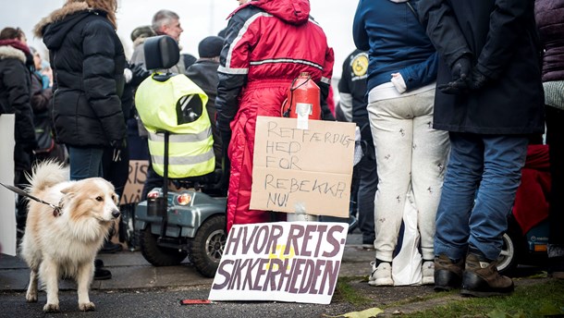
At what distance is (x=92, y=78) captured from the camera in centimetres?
641

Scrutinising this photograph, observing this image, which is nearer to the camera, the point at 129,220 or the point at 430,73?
the point at 430,73

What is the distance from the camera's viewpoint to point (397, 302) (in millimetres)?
4746

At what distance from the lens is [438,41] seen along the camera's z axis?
16.1ft

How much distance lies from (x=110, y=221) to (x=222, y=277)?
781 mm

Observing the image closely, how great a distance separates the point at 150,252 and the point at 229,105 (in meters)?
1.66

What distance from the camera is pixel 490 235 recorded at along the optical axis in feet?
15.8

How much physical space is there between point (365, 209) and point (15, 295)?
363cm

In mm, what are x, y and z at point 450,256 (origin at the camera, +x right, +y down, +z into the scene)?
(993, 574, 5082)

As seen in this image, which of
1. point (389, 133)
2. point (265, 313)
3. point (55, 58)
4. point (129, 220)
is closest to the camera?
point (265, 313)

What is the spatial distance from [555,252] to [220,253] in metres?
2.42

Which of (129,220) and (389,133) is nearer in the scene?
(389,133)

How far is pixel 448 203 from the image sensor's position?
5094 mm

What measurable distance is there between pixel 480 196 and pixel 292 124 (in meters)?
1.23

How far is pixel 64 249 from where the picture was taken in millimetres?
5180

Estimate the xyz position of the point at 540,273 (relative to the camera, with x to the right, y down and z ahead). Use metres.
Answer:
(1.75, 0.77, 5.84)

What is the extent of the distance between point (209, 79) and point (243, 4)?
1.31 meters

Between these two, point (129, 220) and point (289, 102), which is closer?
point (289, 102)

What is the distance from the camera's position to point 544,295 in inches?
188

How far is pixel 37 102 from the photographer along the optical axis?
1068 cm

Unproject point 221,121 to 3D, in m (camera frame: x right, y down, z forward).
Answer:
(-0.42, -0.26, 6.05)

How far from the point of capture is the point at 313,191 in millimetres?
5301

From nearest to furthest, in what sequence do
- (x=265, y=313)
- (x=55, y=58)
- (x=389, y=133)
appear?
(x=265, y=313) → (x=389, y=133) → (x=55, y=58)
